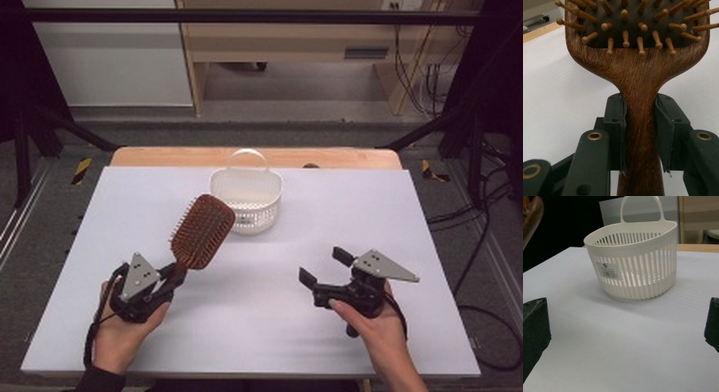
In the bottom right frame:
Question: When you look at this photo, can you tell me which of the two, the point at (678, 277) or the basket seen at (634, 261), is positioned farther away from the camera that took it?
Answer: The point at (678, 277)

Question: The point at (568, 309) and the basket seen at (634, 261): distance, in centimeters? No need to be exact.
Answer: About 15 cm

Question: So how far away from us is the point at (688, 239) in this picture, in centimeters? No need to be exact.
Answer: About 154 cm

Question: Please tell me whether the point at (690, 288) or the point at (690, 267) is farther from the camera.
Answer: The point at (690, 267)

